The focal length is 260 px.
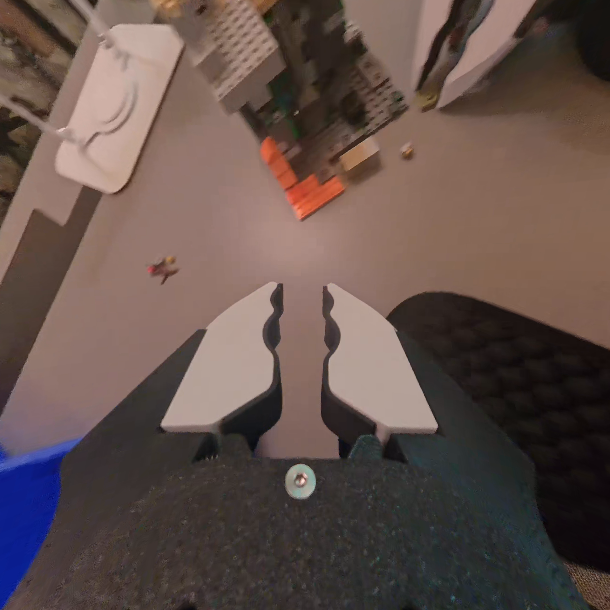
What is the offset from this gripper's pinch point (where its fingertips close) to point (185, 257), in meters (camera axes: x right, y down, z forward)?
(-0.133, -0.044, 0.144)

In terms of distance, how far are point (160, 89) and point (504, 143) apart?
0.387 m

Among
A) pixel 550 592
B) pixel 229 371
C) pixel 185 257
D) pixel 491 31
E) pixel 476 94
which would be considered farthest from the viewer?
pixel 185 257

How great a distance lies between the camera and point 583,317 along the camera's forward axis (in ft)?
0.558

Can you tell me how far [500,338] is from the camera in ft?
0.550

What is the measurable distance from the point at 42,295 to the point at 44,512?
0.271 meters

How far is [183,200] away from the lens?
11.70 inches

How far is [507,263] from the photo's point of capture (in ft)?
0.615

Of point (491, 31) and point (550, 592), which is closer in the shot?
point (550, 592)

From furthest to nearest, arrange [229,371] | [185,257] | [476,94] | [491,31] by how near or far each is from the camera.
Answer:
[185,257]
[476,94]
[491,31]
[229,371]

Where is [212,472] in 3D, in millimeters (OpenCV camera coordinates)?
(-18, 33, 50)

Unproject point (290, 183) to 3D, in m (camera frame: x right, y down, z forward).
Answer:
(-0.014, -0.115, 0.242)

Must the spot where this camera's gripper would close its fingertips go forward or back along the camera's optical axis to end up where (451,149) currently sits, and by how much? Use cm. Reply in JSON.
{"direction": "forward", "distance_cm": 6.4}

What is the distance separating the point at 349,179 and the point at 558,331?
7.54 inches

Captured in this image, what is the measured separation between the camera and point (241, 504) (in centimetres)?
4.6

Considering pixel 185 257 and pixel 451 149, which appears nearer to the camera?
pixel 451 149

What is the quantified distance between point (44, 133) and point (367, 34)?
0.500 m

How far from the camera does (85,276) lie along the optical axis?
1.112ft

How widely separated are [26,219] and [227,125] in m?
0.368

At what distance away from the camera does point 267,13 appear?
189 millimetres

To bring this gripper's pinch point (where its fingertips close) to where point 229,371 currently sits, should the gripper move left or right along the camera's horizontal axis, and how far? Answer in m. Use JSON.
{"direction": "left", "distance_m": 0.021}

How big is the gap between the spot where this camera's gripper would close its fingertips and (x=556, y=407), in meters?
0.170

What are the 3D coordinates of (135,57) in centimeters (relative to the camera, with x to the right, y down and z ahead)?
(-22.8, -33.4, 34.5)

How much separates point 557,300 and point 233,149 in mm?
321

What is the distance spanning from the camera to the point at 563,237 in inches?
7.00

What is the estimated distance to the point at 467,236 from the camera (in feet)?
0.649

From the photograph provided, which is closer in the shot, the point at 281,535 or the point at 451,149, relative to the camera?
the point at 281,535
